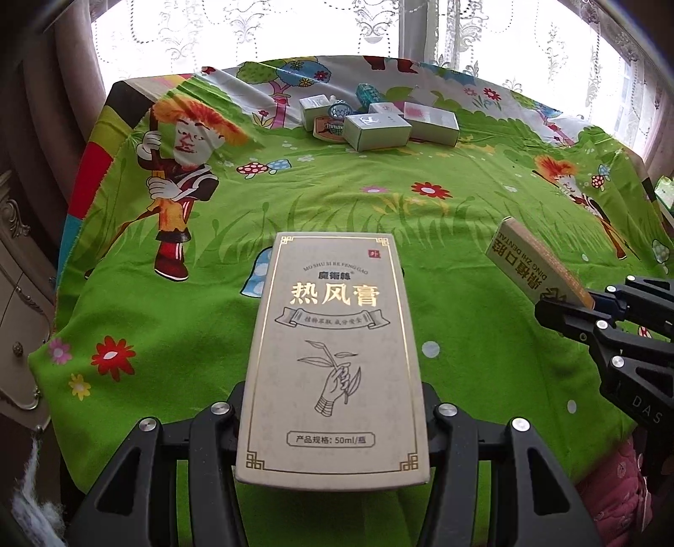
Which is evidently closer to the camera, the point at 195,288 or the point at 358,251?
the point at 358,251

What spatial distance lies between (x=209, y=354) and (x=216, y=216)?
0.449 ft

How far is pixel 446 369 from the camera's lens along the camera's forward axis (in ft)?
0.403

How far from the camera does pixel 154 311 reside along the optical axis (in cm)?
13.0

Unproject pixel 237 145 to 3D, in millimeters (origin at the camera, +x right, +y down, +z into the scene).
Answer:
(-120, -183, 275)

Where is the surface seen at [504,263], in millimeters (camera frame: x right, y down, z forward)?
(109, -17, 138)

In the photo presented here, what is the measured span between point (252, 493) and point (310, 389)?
7.5cm

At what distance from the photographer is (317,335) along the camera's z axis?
0.258ft

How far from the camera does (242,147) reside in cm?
28.1

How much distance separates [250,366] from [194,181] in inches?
9.81

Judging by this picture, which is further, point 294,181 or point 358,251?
point 294,181

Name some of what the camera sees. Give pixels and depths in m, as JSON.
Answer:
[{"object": "matt cardboard box", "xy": [333, 358], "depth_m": 0.075}]

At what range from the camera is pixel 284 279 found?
9.2cm

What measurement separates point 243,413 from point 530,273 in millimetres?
162

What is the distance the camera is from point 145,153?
183 mm

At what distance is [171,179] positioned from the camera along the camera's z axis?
0.217 meters

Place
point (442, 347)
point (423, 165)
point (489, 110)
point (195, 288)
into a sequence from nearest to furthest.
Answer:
1. point (442, 347)
2. point (195, 288)
3. point (423, 165)
4. point (489, 110)

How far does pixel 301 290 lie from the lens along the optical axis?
0.089 metres
